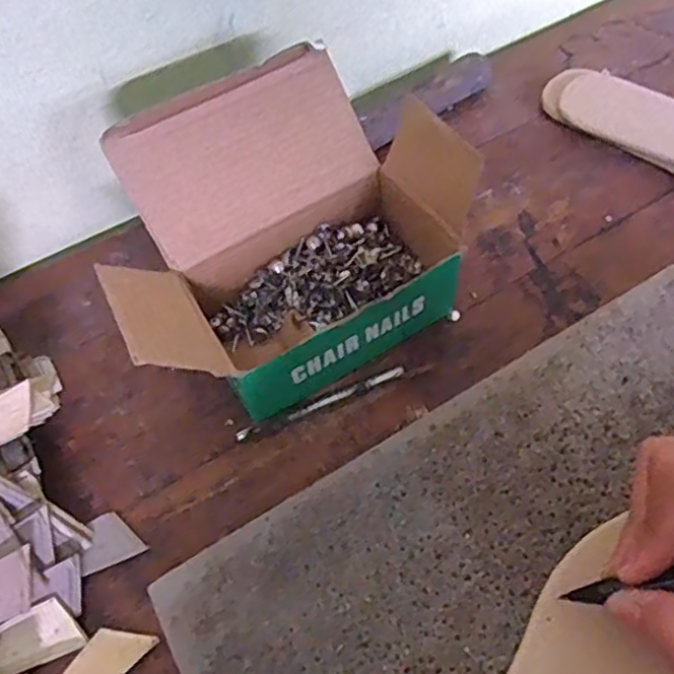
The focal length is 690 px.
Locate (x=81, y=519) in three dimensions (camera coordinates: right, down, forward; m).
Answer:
(-0.116, 0.083, 0.311)

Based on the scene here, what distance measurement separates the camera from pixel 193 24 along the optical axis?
355 mm

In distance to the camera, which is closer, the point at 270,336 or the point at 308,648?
the point at 308,648

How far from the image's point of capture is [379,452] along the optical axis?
301 mm

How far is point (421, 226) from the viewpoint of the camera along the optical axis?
0.345 metres

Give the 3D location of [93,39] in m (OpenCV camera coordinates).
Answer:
(-0.119, -0.146, 0.336)

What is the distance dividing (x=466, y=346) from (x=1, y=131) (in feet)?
0.848

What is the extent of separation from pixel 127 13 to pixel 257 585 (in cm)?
27.2

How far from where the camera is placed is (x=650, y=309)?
33.1cm

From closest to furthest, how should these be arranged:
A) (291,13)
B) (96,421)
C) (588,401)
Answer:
(588,401), (96,421), (291,13)

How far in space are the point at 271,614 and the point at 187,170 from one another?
200mm

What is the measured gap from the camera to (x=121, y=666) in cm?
27.4

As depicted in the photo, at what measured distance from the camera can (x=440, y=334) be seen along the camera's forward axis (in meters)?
0.352

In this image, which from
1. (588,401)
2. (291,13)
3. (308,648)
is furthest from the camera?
(291,13)

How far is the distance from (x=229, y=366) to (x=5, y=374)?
13.3 centimetres

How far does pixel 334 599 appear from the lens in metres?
0.270

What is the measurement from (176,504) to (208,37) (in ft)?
0.793

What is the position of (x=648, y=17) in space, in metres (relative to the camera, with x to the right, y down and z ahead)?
(0.218, -0.224, 0.480)

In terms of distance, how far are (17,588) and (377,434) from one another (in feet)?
0.543

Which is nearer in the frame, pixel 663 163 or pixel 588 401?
pixel 588 401

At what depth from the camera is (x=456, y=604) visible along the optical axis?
266 mm

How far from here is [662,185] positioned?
1.289 ft
